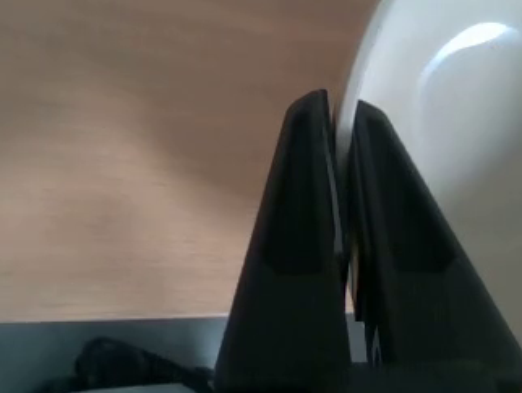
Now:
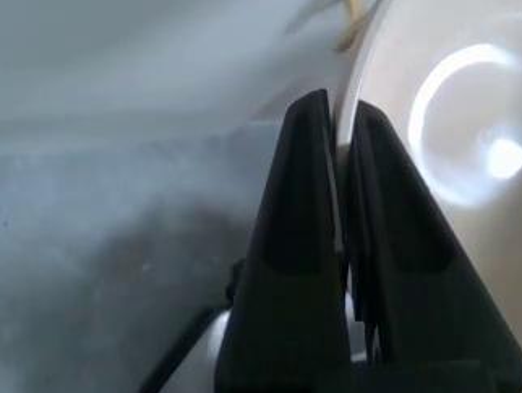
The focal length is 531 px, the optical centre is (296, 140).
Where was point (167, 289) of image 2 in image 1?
[12, 353]
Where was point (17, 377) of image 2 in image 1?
out of view
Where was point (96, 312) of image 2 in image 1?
out of view
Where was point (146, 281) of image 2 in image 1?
out of view
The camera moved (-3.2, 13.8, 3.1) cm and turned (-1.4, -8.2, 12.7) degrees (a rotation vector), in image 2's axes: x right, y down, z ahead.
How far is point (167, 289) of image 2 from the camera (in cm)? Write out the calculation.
Same point in image 1: (12, 353)
Lens distortion: small
With the camera's turn undone = (12, 353) rotated by (1.4, 8.2, -12.7) degrees = (153, 372)
Parallax in y = 372 - 289 = 83 px
Pixels from centre = 372 - 140 = 232 px
Depth = (focal length · move down - pixels from centre · move ahead) / parallax = (531 · 13.8 - 232 · 3.1) / 83 = (7327.8 - 719.2) / 83 = 6608.6 / 83 = 79.6 cm
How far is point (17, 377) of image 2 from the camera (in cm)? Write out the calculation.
Same point in image 1: out of view, so can't triangulate
Depth ≈ 70.4 cm
